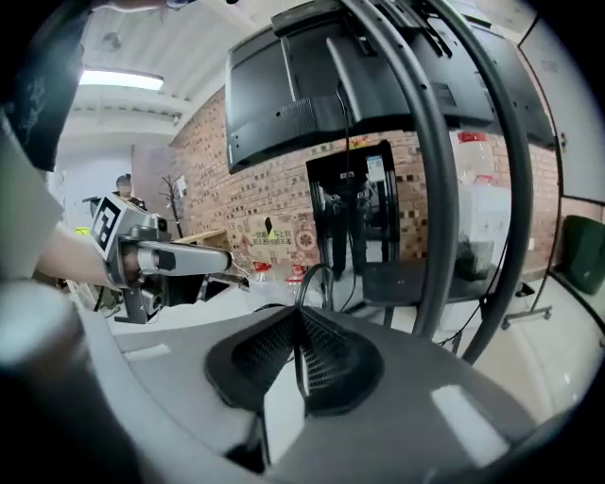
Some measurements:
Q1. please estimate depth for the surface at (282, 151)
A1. Approx. 352 millimetres

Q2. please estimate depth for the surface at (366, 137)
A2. Approx. 746 millimetres

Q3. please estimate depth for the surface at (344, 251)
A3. Approx. 660 millimetres

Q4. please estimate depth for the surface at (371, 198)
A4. Approx. 548 millimetres

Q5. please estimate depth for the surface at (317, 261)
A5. Approx. 735 millimetres

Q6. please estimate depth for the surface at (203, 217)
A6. Approx. 1660 millimetres

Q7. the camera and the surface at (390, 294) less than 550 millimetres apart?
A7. Yes

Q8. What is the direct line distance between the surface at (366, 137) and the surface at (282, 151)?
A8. Approx. 728 millimetres

